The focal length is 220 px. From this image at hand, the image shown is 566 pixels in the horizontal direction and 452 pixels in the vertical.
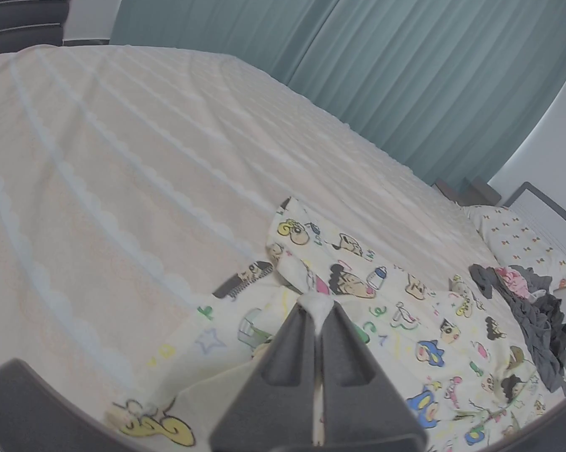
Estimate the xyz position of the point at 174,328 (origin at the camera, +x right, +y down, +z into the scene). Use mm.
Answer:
(-82, 77, 153)

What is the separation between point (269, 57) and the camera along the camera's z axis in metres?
1.114

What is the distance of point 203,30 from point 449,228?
1.818 meters

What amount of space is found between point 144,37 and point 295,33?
122.1 cm

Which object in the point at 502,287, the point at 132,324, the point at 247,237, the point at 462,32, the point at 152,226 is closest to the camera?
the point at 132,324

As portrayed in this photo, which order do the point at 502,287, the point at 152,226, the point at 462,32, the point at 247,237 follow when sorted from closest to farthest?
the point at 152,226 < the point at 247,237 < the point at 502,287 < the point at 462,32

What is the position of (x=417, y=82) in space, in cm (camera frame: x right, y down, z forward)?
(81.6, -87.0, 99.0)

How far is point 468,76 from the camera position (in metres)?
0.851

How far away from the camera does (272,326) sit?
0.185 metres

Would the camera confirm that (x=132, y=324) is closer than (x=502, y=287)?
Yes

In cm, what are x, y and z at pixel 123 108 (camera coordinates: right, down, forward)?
(-26.4, -17.5, 28.1)

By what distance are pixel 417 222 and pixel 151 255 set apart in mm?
582

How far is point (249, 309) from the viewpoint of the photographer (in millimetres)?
187

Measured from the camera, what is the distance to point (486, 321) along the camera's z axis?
0.284 metres

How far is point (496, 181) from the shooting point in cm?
112.9

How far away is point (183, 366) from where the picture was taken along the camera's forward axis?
5.37 inches

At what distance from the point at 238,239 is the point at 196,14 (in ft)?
5.575

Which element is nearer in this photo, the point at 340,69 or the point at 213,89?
the point at 213,89

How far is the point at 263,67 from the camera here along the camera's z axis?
1.160 m

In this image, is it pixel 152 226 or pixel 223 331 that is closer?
pixel 223 331

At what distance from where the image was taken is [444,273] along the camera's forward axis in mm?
405

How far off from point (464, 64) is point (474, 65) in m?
0.078

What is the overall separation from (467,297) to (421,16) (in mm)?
1488
